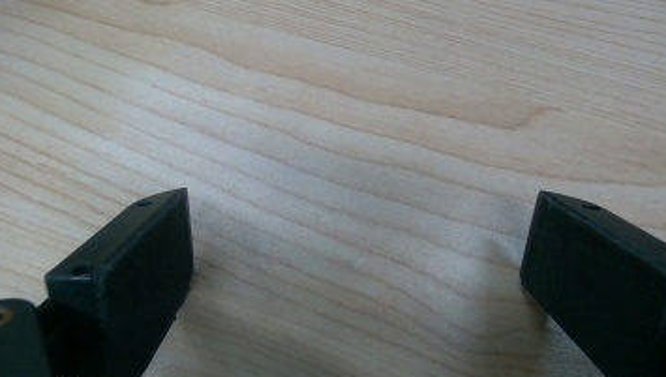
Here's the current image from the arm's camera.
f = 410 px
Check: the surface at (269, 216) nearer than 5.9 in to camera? yes
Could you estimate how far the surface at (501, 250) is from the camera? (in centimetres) 10.6 cm
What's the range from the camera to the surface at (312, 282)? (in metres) 0.100 m
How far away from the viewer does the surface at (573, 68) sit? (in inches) 5.4 in
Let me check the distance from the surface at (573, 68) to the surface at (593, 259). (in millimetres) 88 mm
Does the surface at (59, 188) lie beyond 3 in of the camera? yes
